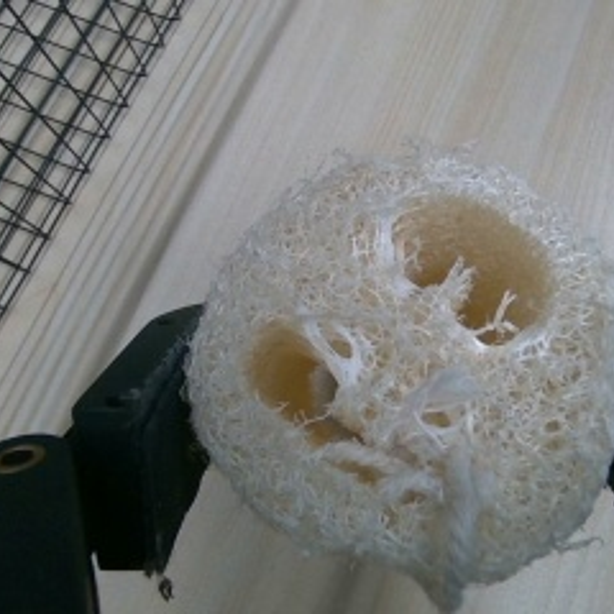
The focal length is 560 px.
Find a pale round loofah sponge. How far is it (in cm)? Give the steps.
Pixel: (408, 362)
Endpoints: (218, 275), (612, 451)
Apparent span = √((612 - 218)² + (451 - 275)²) = 432 px
True span ≈ 5.7 cm
Depth = focal length · true span / apparent span = 560 · 5.7 / 432 = 7.4 cm
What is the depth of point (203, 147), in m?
0.190
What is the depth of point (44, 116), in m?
0.189
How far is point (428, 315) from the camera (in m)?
0.072
